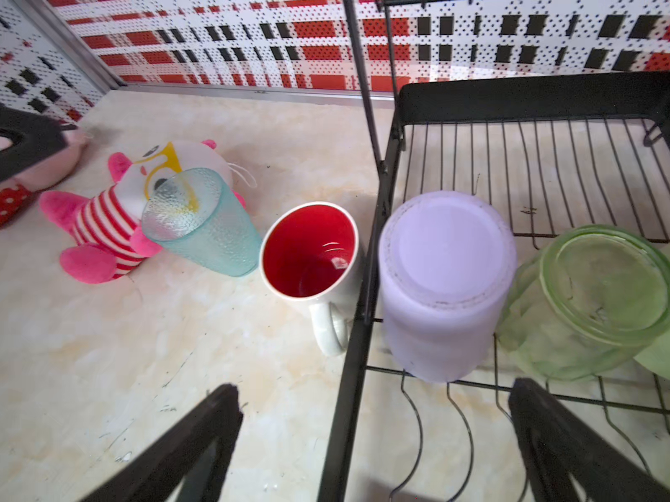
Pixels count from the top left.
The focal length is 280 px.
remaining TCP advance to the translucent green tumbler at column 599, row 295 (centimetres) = 6
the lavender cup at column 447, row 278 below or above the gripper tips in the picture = above
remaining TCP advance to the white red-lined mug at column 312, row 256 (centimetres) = 18
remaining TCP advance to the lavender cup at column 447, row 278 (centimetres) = 4
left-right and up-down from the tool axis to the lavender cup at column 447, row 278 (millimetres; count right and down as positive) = [+31, -22]
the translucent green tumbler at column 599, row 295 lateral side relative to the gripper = right
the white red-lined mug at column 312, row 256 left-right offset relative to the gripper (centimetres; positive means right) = -6
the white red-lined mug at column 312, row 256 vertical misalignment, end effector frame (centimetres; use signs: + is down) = +4
